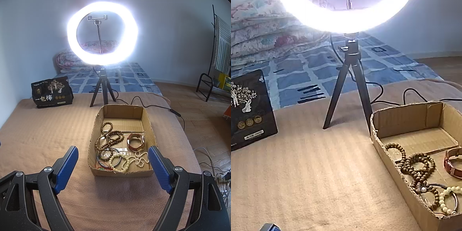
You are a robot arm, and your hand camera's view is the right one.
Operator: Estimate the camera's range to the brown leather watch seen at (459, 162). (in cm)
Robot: ~40.0 centimetres.
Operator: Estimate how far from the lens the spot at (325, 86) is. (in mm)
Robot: ~786 millimetres.
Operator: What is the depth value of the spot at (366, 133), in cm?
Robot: ~51.7 centimetres.
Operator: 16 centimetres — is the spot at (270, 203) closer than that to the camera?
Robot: No.
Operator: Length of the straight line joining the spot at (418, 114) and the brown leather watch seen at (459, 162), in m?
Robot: ~0.133 metres.
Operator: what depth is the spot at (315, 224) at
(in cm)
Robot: ~32.7 centimetres.
